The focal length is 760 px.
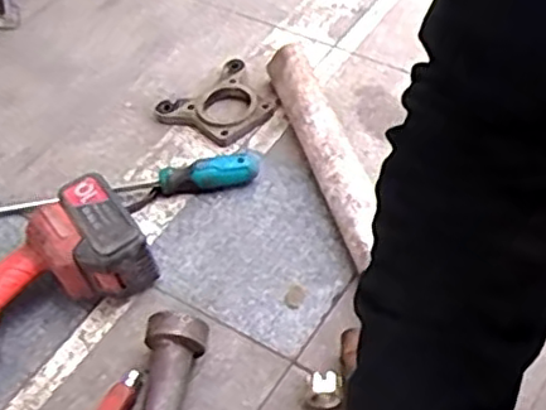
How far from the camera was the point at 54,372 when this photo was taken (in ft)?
2.316

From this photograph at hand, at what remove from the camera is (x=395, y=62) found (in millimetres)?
952

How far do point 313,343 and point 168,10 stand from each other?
568mm

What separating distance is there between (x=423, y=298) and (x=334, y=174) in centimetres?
42.8

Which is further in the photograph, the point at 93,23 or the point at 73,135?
the point at 93,23

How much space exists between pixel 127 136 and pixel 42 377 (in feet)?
1.021

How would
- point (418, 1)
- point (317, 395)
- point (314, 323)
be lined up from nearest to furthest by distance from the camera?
point (317, 395), point (314, 323), point (418, 1)

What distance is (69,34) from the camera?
40.98 inches

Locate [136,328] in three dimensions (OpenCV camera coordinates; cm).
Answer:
(-12.8, 11.6, 71.9)

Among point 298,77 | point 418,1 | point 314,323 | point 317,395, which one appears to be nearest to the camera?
point 317,395

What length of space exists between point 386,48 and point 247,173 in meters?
0.276

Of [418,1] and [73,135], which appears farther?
[418,1]

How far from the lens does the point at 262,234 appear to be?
786 mm

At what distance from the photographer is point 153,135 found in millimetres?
899

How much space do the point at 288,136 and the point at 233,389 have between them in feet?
1.042

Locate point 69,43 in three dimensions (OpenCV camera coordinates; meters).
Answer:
(-0.267, -0.212, 1.029)

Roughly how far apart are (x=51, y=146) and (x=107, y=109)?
86mm

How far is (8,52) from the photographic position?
103.5 cm

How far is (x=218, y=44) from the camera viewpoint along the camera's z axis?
1009 millimetres

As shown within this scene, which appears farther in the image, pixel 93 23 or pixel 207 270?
pixel 93 23

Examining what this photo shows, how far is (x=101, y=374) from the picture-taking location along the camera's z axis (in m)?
0.697

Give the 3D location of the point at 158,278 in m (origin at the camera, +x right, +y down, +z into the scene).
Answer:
(-0.113, 0.072, 0.756)

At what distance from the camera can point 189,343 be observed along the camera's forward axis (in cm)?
66.4
